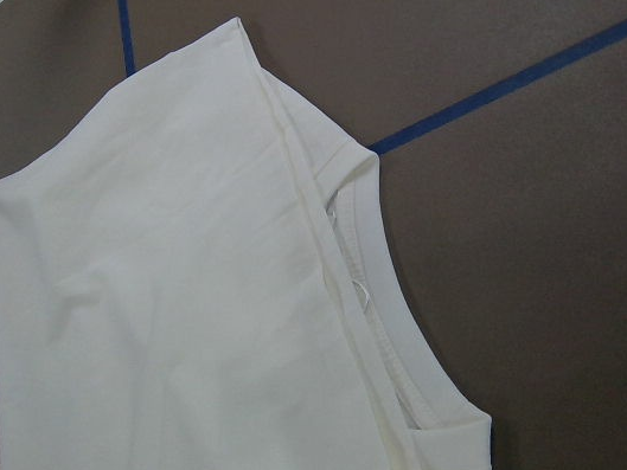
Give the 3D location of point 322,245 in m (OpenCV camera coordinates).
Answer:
(0.006, 0.007, 0.339)

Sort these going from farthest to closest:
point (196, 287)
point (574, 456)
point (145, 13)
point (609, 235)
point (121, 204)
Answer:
point (145, 13) > point (121, 204) > point (196, 287) > point (609, 235) > point (574, 456)

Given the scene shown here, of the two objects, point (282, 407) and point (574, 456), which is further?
point (282, 407)

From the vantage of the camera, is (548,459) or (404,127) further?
(404,127)

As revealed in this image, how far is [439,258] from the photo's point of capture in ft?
1.004

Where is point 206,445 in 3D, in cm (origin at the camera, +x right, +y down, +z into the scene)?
(-6.4, 12.8, 33.0)

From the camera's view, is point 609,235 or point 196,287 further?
point 196,287

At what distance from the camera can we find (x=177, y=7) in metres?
0.485

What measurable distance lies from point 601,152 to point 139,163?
328 mm

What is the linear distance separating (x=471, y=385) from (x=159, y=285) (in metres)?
0.225

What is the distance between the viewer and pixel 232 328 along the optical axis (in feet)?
1.151

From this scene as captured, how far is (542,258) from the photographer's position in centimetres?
28.1

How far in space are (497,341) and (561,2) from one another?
0.658 feet

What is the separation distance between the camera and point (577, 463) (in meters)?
0.246

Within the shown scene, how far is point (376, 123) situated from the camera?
35.3cm

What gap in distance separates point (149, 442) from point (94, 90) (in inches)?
12.61

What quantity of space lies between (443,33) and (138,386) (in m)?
0.307

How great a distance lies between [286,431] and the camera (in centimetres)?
31.1

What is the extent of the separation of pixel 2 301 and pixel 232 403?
0.251 metres

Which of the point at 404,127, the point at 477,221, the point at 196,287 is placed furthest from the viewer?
the point at 196,287

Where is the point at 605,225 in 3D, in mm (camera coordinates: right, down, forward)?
(145, -5, 272)

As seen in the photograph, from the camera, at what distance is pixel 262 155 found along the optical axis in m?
0.383

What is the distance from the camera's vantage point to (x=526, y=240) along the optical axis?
28.7 cm
